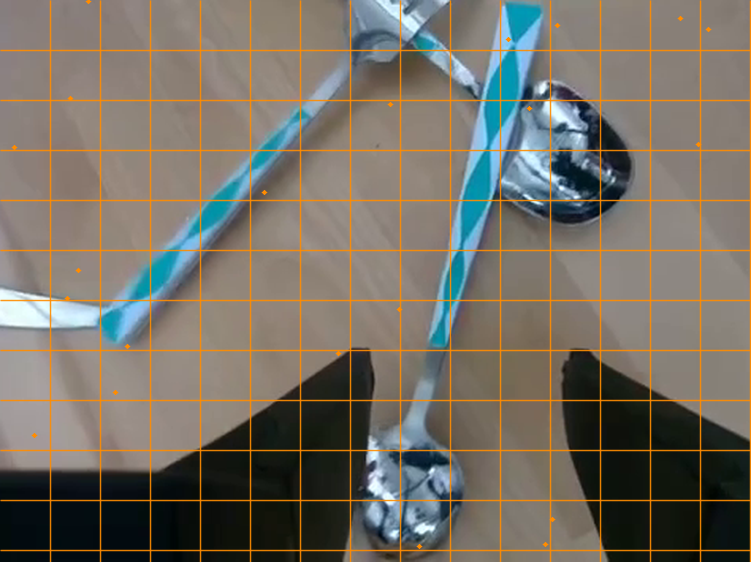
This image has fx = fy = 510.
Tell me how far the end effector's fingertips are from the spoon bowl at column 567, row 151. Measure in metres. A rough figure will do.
About 0.09m
